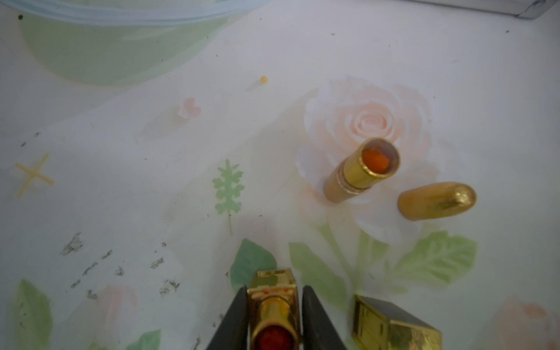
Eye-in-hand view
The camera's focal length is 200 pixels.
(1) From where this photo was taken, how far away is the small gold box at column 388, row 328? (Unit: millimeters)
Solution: About 91 millimeters.
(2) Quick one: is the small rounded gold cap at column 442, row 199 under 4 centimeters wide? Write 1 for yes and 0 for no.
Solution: 1
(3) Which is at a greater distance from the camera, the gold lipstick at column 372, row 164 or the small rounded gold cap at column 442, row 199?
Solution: The small rounded gold cap is further.
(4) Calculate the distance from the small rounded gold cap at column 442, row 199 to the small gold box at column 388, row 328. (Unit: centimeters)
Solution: They're about 6.7 centimeters apart.
